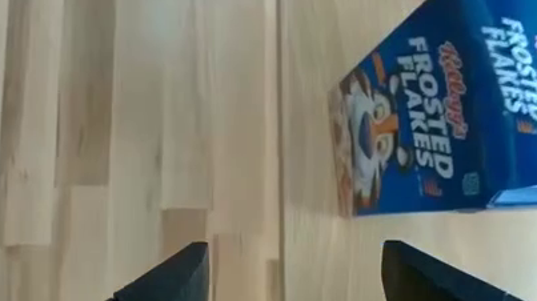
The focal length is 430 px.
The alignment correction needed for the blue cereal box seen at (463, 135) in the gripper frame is 2.2 in right and 0.8 in up.
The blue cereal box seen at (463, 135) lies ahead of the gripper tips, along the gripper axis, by 1.6 in.
